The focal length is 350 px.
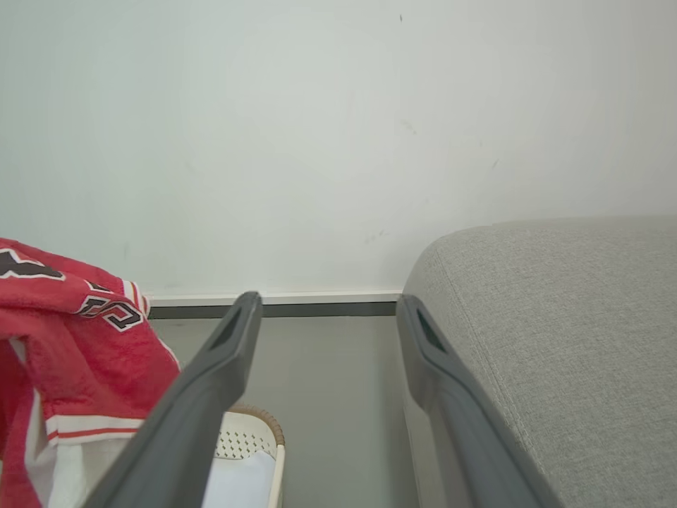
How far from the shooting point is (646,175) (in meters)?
0.668

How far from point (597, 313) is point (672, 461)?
12.3 cm

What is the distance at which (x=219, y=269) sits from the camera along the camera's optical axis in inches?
31.63

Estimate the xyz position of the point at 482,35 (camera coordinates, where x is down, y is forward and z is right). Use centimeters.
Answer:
(-35.1, 57.2, 23.0)

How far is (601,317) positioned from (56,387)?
1.289 ft

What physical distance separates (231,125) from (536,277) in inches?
22.22

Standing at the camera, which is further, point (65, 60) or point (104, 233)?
point (104, 233)

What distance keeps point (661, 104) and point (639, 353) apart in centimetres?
61.0

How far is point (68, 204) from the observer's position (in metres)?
0.729

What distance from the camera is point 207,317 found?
0.861 metres

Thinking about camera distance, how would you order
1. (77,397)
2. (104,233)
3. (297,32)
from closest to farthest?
(77,397)
(297,32)
(104,233)

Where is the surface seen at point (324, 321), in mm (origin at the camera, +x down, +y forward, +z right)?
(166, 838, -36)

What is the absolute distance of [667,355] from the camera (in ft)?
0.763

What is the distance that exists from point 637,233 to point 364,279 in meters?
0.514

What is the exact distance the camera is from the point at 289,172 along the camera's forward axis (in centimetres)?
68.8

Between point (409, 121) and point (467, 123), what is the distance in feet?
0.346

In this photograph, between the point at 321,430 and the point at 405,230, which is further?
the point at 405,230

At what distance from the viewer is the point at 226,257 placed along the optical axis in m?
0.785

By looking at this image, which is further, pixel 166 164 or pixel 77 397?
pixel 166 164

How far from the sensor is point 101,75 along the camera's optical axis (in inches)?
23.99

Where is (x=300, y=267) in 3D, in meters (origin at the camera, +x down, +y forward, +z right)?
(0.032, 0.795, -0.089)

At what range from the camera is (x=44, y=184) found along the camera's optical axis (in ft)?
2.319

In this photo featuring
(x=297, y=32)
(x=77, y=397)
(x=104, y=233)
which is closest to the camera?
(x=77, y=397)
